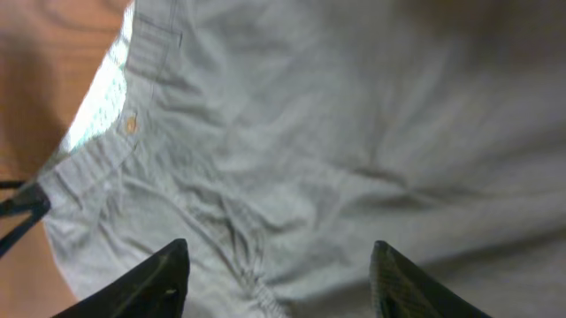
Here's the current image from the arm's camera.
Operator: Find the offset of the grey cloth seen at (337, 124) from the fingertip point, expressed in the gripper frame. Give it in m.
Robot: Right: 0.041 m, up: 0.005 m, forward: 0.132 m.
